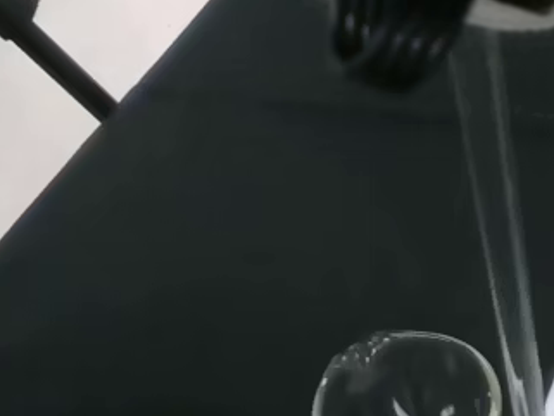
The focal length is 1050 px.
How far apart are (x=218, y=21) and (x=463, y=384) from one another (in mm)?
466

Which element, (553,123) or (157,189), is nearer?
(553,123)

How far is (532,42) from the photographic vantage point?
676 mm

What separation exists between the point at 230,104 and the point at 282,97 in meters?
0.04

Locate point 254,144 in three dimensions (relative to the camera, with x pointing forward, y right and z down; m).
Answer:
(0.666, -0.014, -0.040)

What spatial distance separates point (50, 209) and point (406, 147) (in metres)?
0.22

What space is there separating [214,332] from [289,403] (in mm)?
67

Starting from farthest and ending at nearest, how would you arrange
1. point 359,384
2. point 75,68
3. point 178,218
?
point 75,68 > point 178,218 > point 359,384

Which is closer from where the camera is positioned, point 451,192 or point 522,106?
point 451,192

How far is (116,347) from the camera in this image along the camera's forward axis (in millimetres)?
561

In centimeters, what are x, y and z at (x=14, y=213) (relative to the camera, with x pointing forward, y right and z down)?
(190.5, -46.1, 1.1)

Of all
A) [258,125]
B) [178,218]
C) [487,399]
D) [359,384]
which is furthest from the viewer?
[258,125]

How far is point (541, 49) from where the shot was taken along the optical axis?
670 mm

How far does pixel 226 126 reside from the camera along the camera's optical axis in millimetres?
687

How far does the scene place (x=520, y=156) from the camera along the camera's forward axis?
598 millimetres

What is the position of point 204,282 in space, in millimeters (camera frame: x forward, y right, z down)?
(582, -40, 41)

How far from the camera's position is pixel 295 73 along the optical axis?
2.345ft

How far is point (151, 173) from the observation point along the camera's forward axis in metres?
0.67

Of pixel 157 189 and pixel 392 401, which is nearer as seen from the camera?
pixel 392 401

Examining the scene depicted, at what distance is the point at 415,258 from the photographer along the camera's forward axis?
0.56 metres

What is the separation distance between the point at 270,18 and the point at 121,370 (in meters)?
0.33

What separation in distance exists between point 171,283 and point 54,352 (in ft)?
0.24

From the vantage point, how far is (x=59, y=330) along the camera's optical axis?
581mm
